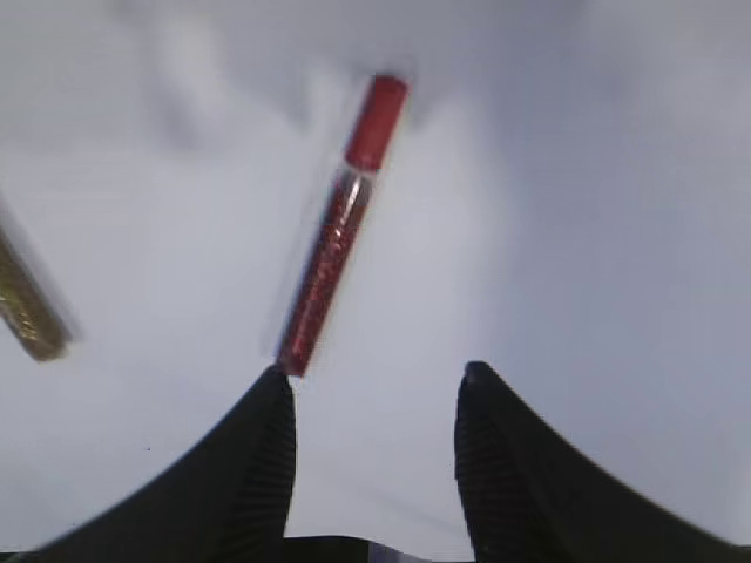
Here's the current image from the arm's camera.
Input: If the gripper were to line up with the gold glitter glue tube at (x=27, y=313), would it shift left or right?
Output: Left.
Input: what's the side-to-side gap from the fingers to the red glitter glue tube at (x=347, y=199)
Output: Left by 0.7 centimetres.
Input: Find the distance between the gold glitter glue tube at (x=27, y=313) and the camera.
Output: 23.0 centimetres.
